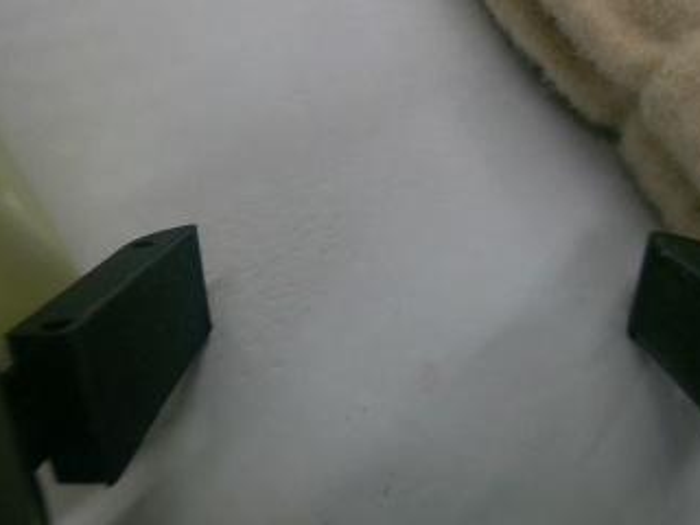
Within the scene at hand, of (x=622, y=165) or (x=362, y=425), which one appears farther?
(x=622, y=165)

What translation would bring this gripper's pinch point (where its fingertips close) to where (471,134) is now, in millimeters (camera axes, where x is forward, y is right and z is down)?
(9, 12, -35)

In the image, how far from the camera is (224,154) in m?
0.119

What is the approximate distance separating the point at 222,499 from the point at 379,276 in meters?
0.052

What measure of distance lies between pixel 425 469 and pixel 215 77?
0.359 feet

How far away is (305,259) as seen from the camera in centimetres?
10.7

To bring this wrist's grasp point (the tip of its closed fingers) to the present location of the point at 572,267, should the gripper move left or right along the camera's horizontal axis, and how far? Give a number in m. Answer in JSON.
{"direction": "right", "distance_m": 0.031}

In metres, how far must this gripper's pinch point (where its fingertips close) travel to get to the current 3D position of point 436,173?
0.024

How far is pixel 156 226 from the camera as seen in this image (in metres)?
0.112

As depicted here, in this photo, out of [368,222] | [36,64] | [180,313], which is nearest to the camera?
[180,313]

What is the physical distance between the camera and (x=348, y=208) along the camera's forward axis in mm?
112

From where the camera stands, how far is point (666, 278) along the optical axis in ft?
0.253

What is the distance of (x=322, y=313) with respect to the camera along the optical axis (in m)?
0.101

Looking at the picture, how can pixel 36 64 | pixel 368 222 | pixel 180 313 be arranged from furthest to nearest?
pixel 36 64
pixel 368 222
pixel 180 313

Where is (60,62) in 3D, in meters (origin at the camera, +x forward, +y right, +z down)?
(0.134, -0.077, -0.054)

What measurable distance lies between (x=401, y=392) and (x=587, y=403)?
0.037 meters

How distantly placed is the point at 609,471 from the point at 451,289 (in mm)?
46

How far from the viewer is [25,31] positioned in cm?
13.9

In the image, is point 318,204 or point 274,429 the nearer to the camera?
point 274,429

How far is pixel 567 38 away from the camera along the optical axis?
0.364ft

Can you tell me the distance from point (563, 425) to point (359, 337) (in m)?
0.044

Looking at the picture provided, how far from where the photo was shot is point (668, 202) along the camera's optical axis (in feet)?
0.299

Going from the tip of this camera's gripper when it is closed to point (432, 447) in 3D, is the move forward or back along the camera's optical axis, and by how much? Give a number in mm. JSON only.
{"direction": "back", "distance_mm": 21}

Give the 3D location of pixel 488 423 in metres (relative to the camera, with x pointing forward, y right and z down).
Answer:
(0.090, 0.027, 0.031)

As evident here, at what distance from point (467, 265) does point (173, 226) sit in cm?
6.7

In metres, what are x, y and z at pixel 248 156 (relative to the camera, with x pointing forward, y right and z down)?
(0.119, -0.025, -0.026)
